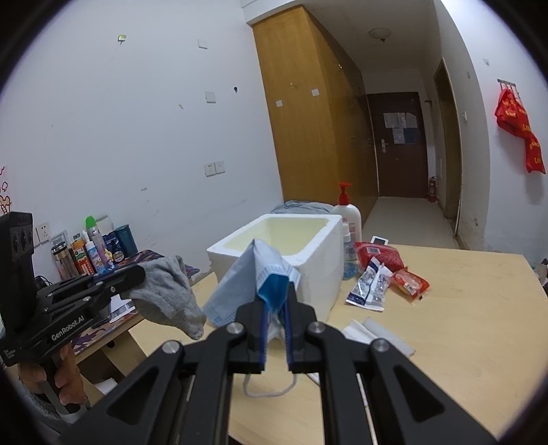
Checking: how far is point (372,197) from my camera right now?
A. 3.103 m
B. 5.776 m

A.

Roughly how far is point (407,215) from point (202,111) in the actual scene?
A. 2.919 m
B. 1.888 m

A.

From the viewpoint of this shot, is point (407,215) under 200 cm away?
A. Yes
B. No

B.

